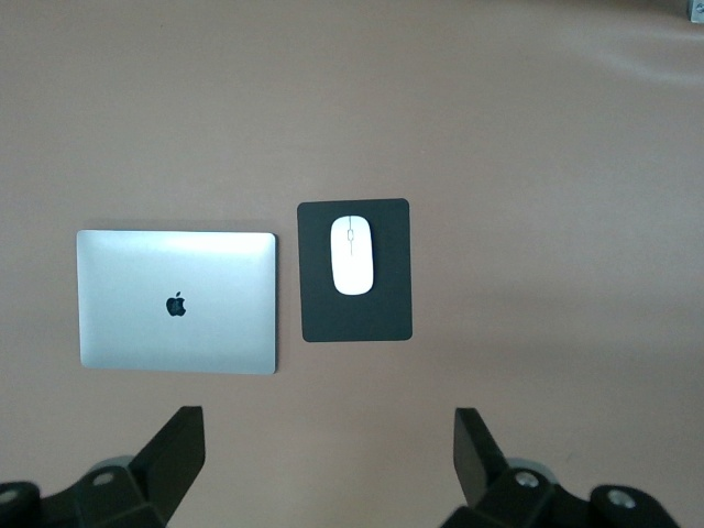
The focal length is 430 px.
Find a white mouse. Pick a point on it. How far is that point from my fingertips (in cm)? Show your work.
Where the fingertips would meet: at (328, 429), depth ~ 16.4 cm
White mouse: at (350, 233), depth ~ 61.6 cm
Ahead = object depth - fingertip depth = 61.6 - 16.4 = 45.2 cm
Right of the fingertips ~ 0.3 cm
Down from the fingertips ~ -11.3 cm
Total distance = sqrt(ahead**2 + right**2 + down**2) = sqrt(45.2**2 + 0.3**2 + (-11.3)**2) = 46.6 cm
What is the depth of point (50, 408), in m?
0.664
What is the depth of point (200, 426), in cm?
15.2
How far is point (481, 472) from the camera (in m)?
0.117
